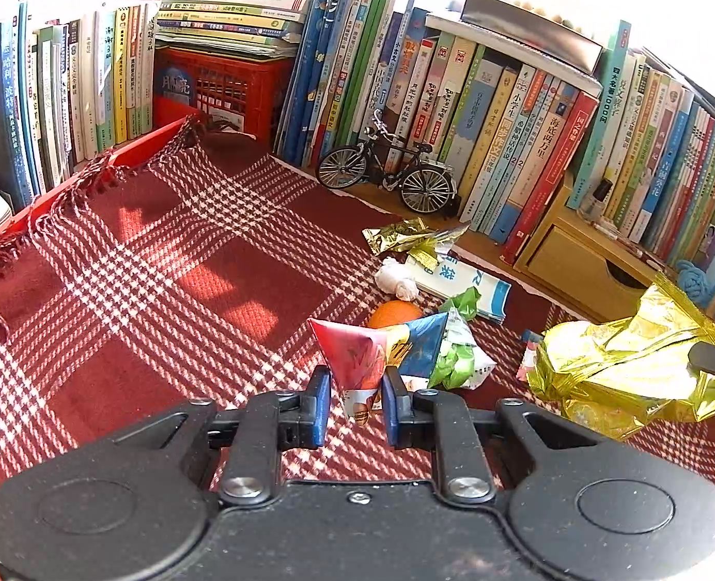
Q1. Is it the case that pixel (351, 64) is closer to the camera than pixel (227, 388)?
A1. nope

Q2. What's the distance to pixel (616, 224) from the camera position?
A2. roughly 41.7 centimeters

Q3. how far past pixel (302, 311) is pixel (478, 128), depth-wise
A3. roughly 9.3 centimeters

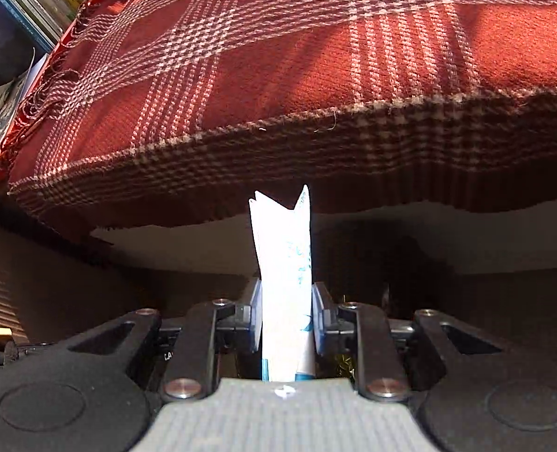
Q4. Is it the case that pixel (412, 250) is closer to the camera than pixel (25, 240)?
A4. yep

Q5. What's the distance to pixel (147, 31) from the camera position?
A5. roughly 39.0 centimeters

